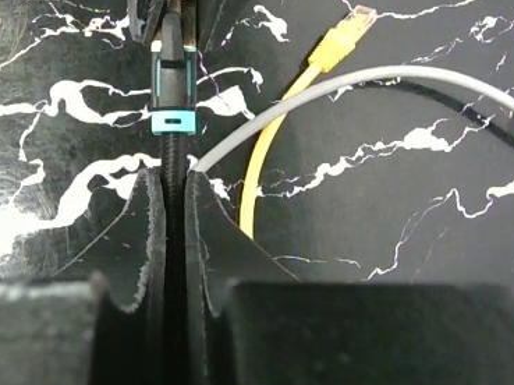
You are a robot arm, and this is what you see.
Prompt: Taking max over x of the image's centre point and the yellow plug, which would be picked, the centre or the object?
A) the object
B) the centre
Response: A) the object

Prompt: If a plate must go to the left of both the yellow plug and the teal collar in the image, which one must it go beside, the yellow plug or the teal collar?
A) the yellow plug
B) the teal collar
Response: B) the teal collar

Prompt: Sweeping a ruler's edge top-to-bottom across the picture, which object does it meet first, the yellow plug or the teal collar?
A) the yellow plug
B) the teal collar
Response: A) the yellow plug

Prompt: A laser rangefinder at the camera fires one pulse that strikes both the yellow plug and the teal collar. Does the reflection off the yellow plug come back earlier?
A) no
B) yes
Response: A) no

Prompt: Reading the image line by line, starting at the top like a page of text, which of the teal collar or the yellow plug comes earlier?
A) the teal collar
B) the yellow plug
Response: B) the yellow plug

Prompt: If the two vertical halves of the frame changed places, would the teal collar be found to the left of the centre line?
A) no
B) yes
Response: A) no

